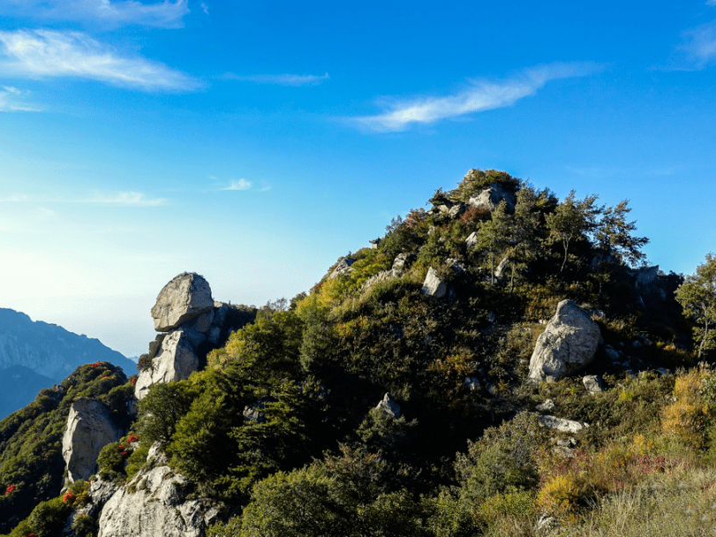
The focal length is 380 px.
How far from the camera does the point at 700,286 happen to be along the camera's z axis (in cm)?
2070

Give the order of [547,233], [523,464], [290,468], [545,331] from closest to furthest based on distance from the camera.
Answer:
[523,464], [290,468], [545,331], [547,233]

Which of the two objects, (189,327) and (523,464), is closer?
(523,464)

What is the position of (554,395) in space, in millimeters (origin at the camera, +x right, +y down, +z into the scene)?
(9636, 6225, 18707)

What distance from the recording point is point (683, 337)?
2401 centimetres

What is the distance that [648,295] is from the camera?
30.5 m

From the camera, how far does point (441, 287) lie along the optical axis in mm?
25826

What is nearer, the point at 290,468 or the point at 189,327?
the point at 290,468

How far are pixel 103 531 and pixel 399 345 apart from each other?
63.9 feet

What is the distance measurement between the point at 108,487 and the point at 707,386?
3571 cm

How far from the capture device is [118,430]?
147ft

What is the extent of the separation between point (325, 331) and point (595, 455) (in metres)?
13.9

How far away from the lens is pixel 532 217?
26447 mm

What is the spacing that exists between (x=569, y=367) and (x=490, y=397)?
4.28 m

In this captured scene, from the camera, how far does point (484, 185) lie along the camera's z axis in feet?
120

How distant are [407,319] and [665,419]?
43.6 feet

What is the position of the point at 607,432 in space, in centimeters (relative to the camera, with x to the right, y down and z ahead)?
(1020, 671, 1563)

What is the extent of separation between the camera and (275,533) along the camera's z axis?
9736 millimetres

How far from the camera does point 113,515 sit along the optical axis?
2093cm

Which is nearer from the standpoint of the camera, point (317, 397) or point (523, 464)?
point (523, 464)

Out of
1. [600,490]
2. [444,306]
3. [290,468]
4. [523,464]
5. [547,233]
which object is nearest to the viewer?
[600,490]

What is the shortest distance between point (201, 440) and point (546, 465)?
1515cm

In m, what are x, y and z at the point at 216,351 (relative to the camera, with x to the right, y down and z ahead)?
(-12.77, 7.50, 34.20)
